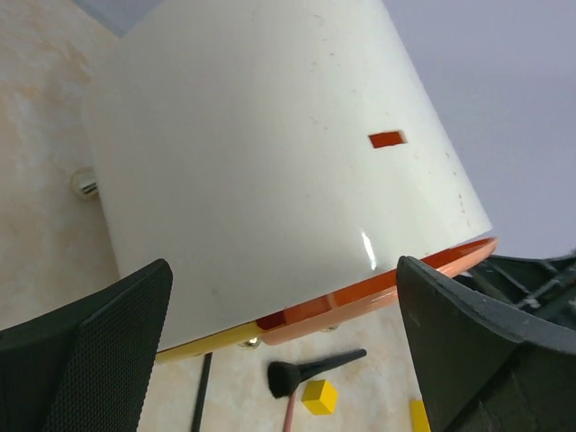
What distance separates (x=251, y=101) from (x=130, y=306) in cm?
10.9

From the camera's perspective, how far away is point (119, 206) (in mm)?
220

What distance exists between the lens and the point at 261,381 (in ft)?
1.26

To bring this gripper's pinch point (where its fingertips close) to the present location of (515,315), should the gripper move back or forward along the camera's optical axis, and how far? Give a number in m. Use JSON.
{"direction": "back", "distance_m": 0.060}

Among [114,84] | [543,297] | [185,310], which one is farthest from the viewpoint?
[543,297]

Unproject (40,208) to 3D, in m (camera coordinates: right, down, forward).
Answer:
(-0.185, -0.006, 0.286)

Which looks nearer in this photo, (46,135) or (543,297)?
(46,135)

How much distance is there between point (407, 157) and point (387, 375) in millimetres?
469

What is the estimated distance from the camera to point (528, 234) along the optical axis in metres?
0.74

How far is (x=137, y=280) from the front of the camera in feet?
0.38

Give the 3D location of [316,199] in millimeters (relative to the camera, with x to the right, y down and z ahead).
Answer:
(12, -7, 166)

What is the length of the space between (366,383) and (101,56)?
0.50 metres

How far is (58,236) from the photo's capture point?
28.8 cm

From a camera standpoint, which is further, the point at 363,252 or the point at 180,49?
the point at 180,49

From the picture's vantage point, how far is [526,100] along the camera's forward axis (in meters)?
0.50

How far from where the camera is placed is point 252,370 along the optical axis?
38.0 cm

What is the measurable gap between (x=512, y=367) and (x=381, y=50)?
6.65 inches

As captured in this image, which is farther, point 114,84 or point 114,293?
point 114,84

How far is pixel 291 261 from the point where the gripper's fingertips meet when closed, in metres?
0.01

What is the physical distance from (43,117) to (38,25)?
0.315 ft

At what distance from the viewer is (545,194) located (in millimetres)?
647

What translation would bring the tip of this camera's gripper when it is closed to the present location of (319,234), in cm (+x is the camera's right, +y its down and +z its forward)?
(1.5, -1.2, 1.3)

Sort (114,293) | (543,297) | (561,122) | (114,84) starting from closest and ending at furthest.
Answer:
1. (114,293)
2. (114,84)
3. (543,297)
4. (561,122)

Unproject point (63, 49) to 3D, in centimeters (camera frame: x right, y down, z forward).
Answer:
(-20.6, -15.3, 35.0)

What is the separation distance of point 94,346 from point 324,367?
1.296ft

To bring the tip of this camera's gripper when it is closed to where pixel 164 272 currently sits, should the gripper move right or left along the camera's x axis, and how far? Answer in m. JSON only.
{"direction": "left", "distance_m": 0.043}

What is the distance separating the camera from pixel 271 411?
37.9cm
